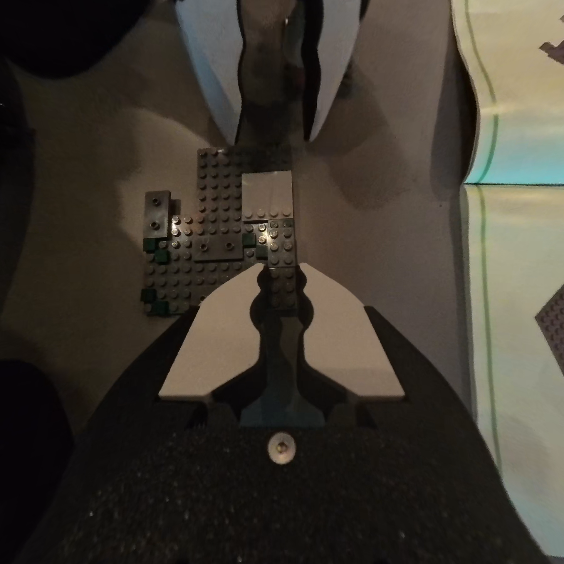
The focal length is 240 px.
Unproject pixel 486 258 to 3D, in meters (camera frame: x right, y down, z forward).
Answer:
(0.120, -0.014, 0.140)

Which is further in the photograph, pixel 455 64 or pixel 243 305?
pixel 455 64

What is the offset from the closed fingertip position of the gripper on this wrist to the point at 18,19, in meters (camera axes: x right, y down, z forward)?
(-0.191, -0.181, 0.027)

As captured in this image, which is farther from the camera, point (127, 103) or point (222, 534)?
point (127, 103)

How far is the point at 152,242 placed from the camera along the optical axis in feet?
0.50

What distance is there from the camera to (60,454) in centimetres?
13.4

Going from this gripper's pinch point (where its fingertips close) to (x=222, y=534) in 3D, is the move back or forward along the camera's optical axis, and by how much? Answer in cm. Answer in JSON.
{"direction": "back", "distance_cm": 10.5}

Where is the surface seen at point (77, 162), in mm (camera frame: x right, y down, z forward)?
(-149, -87, 172)

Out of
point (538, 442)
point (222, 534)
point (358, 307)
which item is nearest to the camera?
point (222, 534)

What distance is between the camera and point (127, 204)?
16.5cm

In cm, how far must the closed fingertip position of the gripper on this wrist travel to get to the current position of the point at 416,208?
9.5

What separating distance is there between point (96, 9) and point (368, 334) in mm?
287

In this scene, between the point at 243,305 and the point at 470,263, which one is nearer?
the point at 243,305

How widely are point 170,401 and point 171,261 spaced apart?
11.0cm

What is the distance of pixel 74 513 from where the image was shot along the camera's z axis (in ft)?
0.14

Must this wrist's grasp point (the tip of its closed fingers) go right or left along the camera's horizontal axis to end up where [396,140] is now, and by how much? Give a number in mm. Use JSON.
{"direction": "right", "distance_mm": 77}

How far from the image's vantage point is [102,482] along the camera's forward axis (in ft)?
0.16

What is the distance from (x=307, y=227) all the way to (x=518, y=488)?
7.09 inches

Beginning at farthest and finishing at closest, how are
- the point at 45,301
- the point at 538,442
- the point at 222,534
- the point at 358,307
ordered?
the point at 45,301
the point at 538,442
the point at 358,307
the point at 222,534

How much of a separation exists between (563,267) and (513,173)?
0.202 ft

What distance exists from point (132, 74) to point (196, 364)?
0.23 m

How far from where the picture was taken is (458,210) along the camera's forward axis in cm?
14.9

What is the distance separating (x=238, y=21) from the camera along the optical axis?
0.334 feet

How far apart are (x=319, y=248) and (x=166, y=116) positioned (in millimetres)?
149

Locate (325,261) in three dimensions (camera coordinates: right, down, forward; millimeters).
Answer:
(28, -13, 150)

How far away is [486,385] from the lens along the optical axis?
0.13m

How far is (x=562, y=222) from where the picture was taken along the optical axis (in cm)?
14.0
